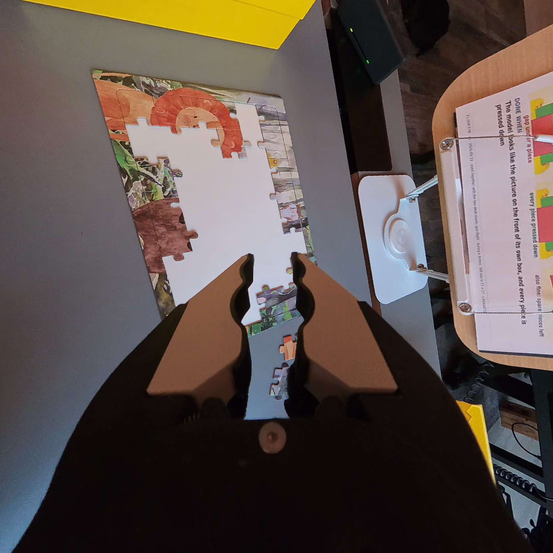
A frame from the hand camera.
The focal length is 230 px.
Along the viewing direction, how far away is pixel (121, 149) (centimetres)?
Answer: The depth is 22.9 cm.
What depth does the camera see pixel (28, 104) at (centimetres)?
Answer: 19.8 cm from the camera.
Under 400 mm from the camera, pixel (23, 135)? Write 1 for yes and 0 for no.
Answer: 1
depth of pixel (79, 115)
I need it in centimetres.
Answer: The depth is 21.4 cm.
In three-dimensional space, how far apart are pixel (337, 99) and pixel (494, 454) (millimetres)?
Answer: Close to 2587 mm.
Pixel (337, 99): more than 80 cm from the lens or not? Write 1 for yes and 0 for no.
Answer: 0
